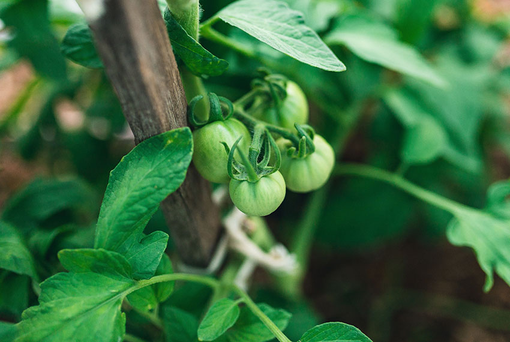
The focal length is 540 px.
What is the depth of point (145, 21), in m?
0.22
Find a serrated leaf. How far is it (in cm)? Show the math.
Location: (141, 193)
Edges: (115, 251), (174, 129)
Span in the image = √((174 − 115)² + (251 − 129)²) = 136 px
Actual span ≈ 6.4 cm
Depth = focal length × actual span / span in the image = 540 × 6.4 / 136 = 25.4 cm
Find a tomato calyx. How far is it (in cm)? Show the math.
Location: (254, 156)
Edges: (230, 177), (273, 138)
Span in the image = √((273 − 230)² + (177 − 138)²) = 58 px
Actual span ≈ 2.8 cm
Depth = focal length × actual span / span in the image = 540 × 2.8 / 58 = 26.1 cm
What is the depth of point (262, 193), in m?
0.26
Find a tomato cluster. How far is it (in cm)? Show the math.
Location: (258, 145)
Edges: (193, 140), (333, 158)
Span in the image = √((333 − 193)² + (158 − 140)²) = 141 px
Actual span ≈ 7.1 cm
Depth = focal length × actual span / span in the image = 540 × 7.1 / 141 = 27.2 cm
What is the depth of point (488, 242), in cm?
33.9
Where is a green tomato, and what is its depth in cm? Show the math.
Location: (215, 149)
Edges: (201, 175), (234, 119)
Span in the image = √((234 − 201)² + (175 − 119)²) = 65 px
Actual span ≈ 3.2 cm
Depth = focal length × actual span / span in the image = 540 × 3.2 / 65 = 26.6 cm
